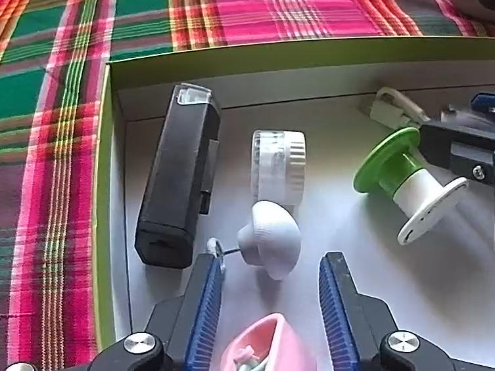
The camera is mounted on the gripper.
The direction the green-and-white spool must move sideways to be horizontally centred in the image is left.
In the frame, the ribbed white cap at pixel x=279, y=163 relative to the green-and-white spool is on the left.
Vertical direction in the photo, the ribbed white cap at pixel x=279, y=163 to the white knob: down.
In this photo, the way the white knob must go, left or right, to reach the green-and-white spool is right.
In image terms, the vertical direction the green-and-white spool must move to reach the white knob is down.
